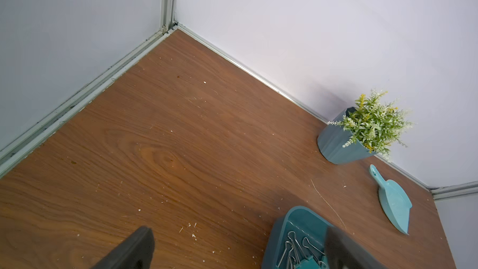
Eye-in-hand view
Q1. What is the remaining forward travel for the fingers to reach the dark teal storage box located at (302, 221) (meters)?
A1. 0.202 meters

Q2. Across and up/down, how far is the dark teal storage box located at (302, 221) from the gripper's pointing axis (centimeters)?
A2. Right: 14.7 centimeters and down: 26.4 centimeters

